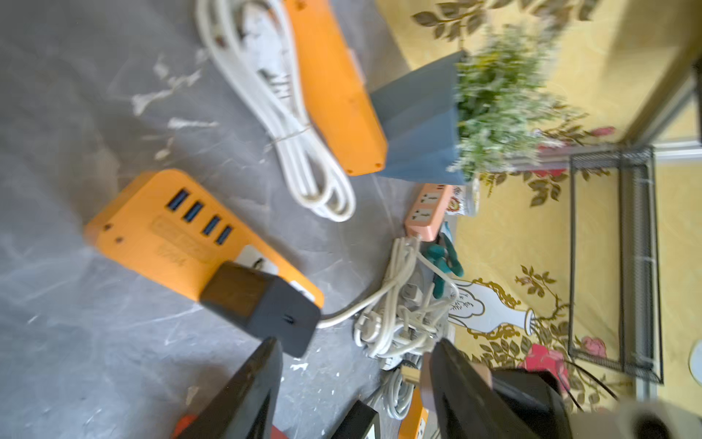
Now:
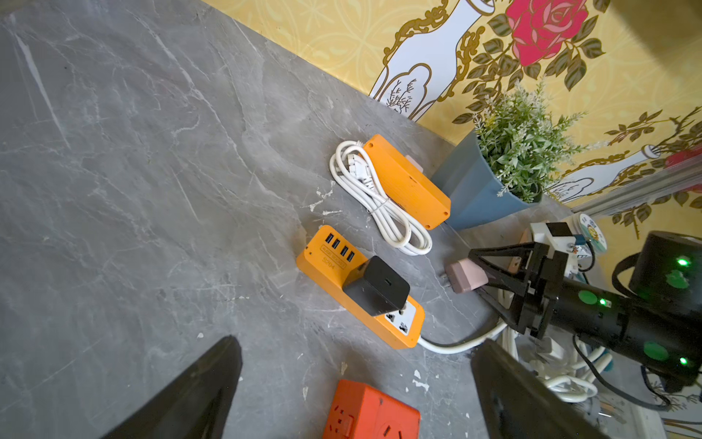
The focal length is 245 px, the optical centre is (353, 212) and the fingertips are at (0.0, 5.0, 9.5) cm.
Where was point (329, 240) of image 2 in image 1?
[176, 205]
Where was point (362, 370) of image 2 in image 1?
[223, 385]
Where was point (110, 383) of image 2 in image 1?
out of view
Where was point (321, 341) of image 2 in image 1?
[148, 372]
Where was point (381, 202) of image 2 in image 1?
[296, 129]
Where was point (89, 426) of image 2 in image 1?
out of view
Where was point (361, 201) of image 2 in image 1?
[259, 115]
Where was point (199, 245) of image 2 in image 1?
out of view
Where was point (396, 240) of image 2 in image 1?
[307, 196]
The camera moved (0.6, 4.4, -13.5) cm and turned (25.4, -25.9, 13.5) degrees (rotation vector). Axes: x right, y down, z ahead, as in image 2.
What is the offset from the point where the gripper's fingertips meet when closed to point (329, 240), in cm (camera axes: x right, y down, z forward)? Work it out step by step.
Same point in image 1: (176, 205)
Lens distortion: small
Corrected for the turn = (176, 205) rotated by (-25.4, 25.9, -13.5) degrees = (315, 339)
Parallax in y = 339 - 240 = 99 px
Pixels from centre = 339 - 212 = 127 px
Depth = (focal length × move down - pixels from centre × move ahead) / parallax = (245 × 4.4 - 127 × (-13.5)) / 99 = (1078 - (-1714.5)) / 99 = 2792.5 / 99 = 28.2 cm
Right of the camera ≈ -2.7 cm
Down from the camera ≈ 3.0 cm
From the fingertips = (right, down, depth) - fingertips = (-2.7, 3.0, 28.2) - (0.0, 5.0, 9.5) = (-2.7, -2.0, 18.7) cm
Is that point where the fingertips would close? no
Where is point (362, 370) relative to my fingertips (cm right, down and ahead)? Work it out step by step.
Same point in image 1: (223, 385)
Lens distortion: small
Corrected for the turn = (223, 385) rotated by (-25.4, 25.9, -13.5) degrees = (386, 627)
Parallax in y = 627 - 370 = 257 px
Pixels from centre = 627 - 212 = 415 px
Depth = (focal length × move down - pixels from centre × move ahead) / parallax = (245 × 4.4 - 415 × (-13.5)) / 257 = (1078 - (-5602.5)) / 257 = 6680.5 / 257 = 26.0 cm
Right of the camera ≈ 1.0 cm
Down from the camera ≈ 15.7 cm
From the fingertips = (right, down, depth) - fingertips = (1.0, 15.7, 26.0) - (0.0, 5.0, 9.5) = (1.0, 10.7, 16.5) cm
Is that point where the fingertips would close? no
